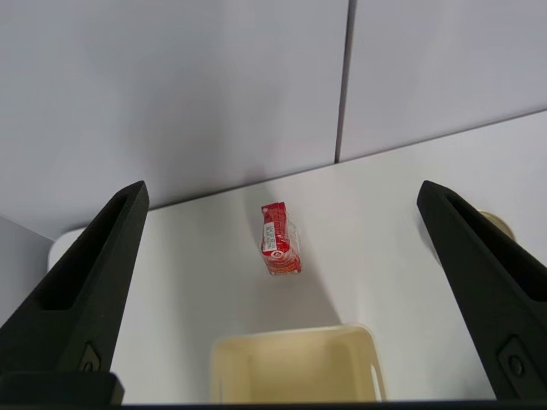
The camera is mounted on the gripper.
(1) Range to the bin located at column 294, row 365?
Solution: 29.6 centimeters.
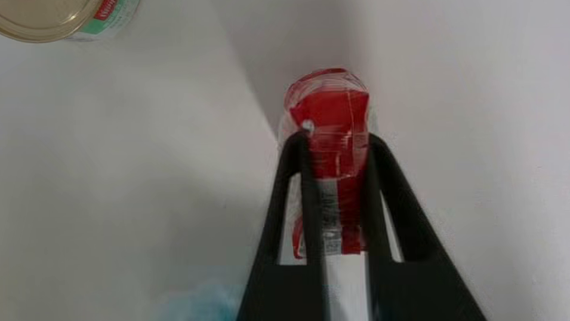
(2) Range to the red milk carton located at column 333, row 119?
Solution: 10.8 centimeters.
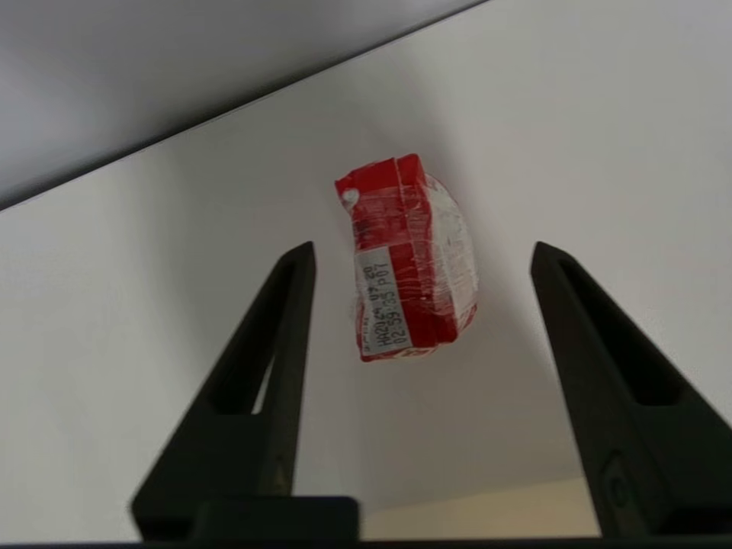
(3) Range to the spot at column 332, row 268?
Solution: 21.7 centimeters.
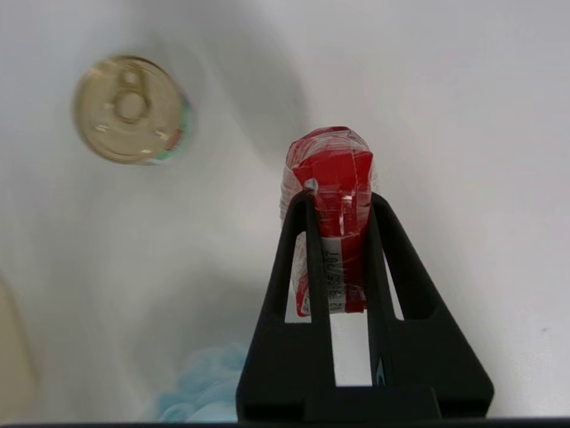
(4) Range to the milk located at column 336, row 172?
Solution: 11.1 centimeters.
